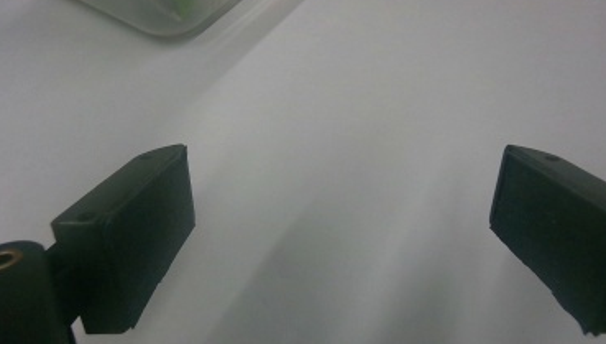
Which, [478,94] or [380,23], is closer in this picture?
[478,94]

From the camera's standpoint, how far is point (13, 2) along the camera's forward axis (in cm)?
22.2

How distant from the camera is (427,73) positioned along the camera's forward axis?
0.165 m

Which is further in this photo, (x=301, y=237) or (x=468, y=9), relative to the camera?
(x=468, y=9)

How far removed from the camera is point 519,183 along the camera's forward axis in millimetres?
68

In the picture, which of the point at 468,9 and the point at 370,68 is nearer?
the point at 370,68

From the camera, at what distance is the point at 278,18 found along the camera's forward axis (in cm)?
19.5

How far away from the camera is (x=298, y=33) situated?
7.36 inches

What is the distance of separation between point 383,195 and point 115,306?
0.308 feet

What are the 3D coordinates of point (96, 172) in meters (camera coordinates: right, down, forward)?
(-0.085, 0.000, 0.149)

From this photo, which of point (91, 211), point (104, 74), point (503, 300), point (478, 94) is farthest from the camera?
point (104, 74)

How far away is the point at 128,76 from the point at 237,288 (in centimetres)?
12.3

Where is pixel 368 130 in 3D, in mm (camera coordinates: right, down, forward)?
(28, -17, 149)

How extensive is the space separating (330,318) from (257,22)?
0.511ft

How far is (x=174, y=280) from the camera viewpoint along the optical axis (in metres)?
0.121

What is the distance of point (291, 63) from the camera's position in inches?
6.90

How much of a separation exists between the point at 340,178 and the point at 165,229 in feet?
0.240

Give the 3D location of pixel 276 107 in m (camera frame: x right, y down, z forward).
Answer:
(-0.012, -0.029, 0.160)

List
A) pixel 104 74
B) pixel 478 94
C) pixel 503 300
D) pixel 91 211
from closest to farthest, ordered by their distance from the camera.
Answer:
1. pixel 91 211
2. pixel 503 300
3. pixel 478 94
4. pixel 104 74

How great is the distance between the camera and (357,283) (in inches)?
4.56

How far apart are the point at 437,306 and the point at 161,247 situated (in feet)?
0.274

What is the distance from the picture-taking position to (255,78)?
171 mm

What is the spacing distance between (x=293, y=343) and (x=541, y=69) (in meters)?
0.162
